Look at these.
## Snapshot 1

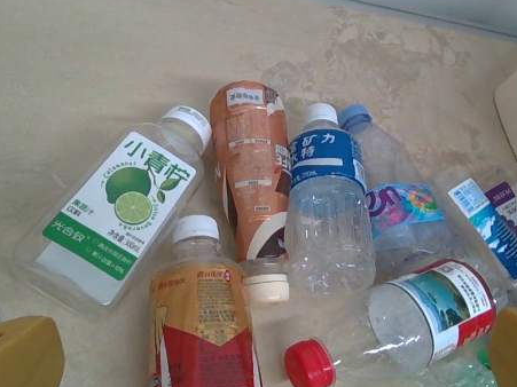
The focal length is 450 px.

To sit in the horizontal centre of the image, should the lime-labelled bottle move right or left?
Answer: right
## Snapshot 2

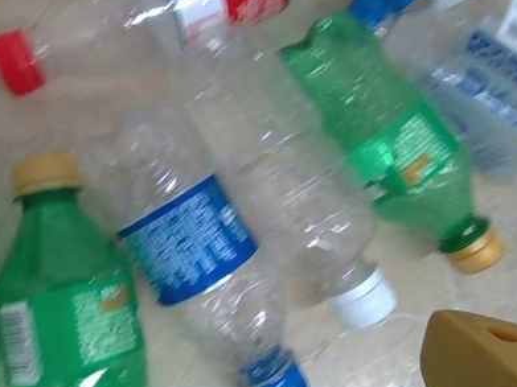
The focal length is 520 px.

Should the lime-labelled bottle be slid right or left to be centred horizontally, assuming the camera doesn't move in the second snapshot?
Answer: left
